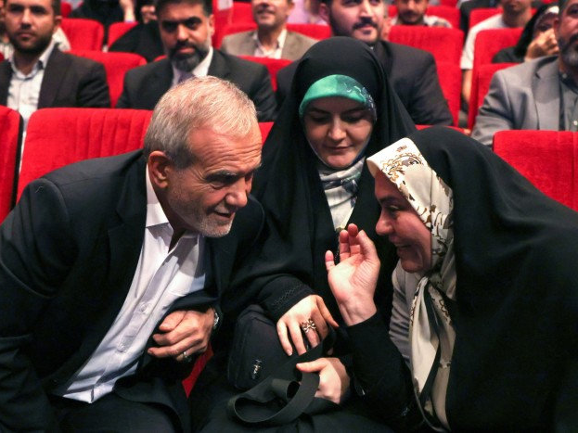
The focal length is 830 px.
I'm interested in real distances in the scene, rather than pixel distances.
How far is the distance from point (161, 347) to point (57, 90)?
2.07m

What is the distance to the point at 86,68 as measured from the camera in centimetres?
356

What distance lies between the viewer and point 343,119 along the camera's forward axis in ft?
6.78

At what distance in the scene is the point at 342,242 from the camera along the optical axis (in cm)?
189

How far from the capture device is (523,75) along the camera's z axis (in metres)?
2.92

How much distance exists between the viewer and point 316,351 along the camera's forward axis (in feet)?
6.08

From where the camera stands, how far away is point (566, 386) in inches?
59.7

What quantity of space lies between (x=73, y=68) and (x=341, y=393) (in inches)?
90.5

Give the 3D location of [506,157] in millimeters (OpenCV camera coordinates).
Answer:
(585, -160, 2241)

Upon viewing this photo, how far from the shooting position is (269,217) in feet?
6.79

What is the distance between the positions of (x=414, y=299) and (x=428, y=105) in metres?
1.50

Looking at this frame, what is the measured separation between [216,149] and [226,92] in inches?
4.9

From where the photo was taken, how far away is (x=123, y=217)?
171 cm

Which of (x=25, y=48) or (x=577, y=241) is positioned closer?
(x=577, y=241)

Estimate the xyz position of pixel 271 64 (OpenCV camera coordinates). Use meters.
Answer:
(-0.08, -0.67, 3.66)

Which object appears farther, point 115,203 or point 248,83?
point 248,83

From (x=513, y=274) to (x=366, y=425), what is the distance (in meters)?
0.46

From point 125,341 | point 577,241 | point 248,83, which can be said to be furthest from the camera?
point 248,83

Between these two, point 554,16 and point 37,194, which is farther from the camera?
point 554,16

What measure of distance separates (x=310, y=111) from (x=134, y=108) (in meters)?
1.39

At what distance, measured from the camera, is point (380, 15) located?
3461mm

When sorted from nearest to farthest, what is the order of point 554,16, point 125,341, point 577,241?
point 577,241 → point 125,341 → point 554,16

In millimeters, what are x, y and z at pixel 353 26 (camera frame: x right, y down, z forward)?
(269, -787, 3446)
